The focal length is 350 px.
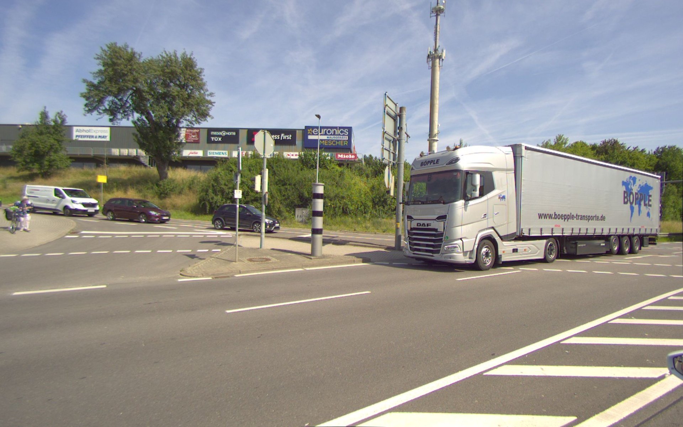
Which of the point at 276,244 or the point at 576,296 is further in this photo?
the point at 276,244

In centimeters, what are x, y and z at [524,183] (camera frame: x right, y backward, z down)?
(628, -1217, -108)

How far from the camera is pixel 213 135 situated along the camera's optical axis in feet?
174

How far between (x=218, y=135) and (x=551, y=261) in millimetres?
49980

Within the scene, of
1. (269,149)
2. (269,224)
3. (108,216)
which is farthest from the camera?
(108,216)

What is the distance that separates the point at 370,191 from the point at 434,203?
2069cm

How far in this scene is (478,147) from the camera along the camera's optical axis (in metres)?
11.1

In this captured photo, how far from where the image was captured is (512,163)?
38.3 ft

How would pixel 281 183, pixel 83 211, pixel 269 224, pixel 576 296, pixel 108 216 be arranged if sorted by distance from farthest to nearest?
pixel 281 183 → pixel 83 211 → pixel 108 216 → pixel 269 224 → pixel 576 296

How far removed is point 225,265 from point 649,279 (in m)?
11.5

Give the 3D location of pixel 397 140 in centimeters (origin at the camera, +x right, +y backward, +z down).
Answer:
(237, -1547, -320)

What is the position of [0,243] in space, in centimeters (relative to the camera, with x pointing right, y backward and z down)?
(-1289, -1316, 100)

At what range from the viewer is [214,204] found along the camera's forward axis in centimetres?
2964

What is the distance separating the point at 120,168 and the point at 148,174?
7.36 meters

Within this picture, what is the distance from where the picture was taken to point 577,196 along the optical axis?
14312 millimetres

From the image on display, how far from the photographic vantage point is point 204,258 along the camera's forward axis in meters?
11.0

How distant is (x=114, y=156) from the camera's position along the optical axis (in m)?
54.4

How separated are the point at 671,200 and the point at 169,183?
82587 millimetres

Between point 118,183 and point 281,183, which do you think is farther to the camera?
point 118,183

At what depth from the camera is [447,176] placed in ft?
37.0

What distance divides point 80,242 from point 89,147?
51.1 m

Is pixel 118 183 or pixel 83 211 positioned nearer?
pixel 83 211

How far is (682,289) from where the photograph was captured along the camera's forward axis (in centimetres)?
771
